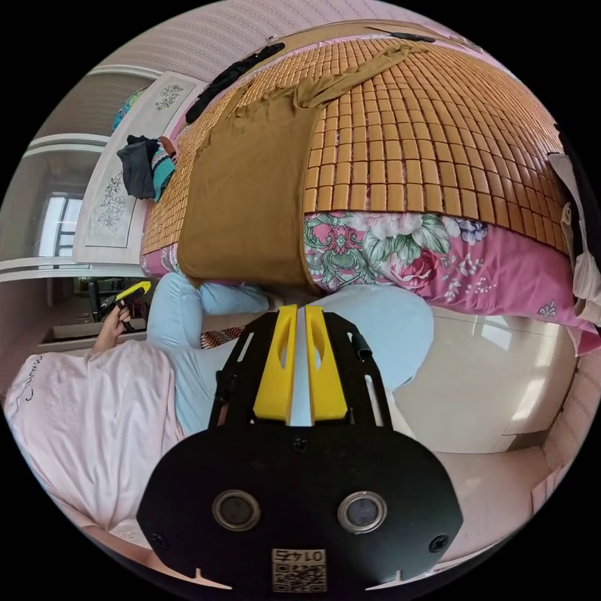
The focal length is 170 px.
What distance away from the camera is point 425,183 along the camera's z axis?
18.2cm

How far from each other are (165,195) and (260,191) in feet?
2.969

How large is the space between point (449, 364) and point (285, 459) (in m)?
0.868

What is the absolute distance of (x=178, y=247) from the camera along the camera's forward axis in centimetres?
55.4

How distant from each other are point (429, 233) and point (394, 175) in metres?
0.105

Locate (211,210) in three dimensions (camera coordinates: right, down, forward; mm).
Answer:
(-259, -274, 421)

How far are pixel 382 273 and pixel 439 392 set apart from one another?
0.745m

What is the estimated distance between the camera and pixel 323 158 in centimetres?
25.9

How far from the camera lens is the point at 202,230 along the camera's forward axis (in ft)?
1.486

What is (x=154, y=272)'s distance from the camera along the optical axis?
85.4cm

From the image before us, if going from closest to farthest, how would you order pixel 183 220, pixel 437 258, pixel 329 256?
pixel 437 258 → pixel 329 256 → pixel 183 220

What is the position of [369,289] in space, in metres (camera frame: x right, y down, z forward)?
(0.105, -0.026, 0.259)

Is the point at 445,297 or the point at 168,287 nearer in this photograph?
the point at 445,297

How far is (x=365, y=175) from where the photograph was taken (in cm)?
22.7

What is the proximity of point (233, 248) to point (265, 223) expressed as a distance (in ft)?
0.382

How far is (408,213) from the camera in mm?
206

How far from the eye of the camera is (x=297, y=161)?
0.286 metres

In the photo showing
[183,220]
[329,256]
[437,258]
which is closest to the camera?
[437,258]

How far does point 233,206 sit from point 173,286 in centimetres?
46.7

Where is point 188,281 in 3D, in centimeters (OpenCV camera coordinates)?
(-49.9, -11.0, 67.4)

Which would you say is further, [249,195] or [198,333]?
[198,333]

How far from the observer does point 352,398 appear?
6.2cm

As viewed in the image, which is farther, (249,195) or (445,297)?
(249,195)
